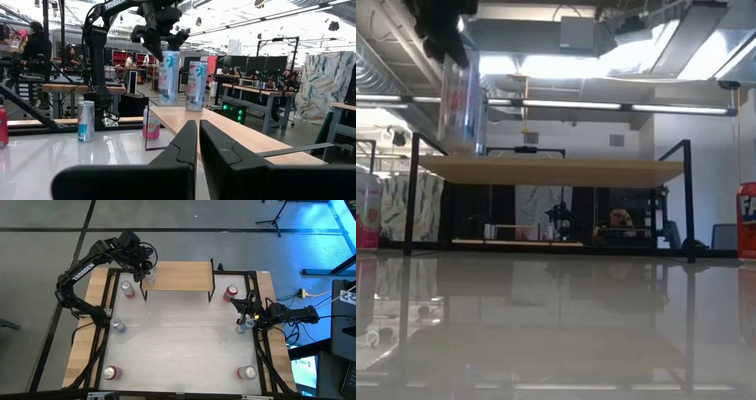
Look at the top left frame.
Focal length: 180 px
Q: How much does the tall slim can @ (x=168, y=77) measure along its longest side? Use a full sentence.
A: End to end, the tall slim can @ (x=168, y=77) spans about 14.8cm.
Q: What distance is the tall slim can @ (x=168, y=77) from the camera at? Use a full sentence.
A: The distance between the lens and the tall slim can @ (x=168, y=77) is 49.7cm.
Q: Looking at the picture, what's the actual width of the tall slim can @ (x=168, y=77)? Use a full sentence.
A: A grasp on the tall slim can @ (x=168, y=77) requires a jaw opening of about 5.5cm.
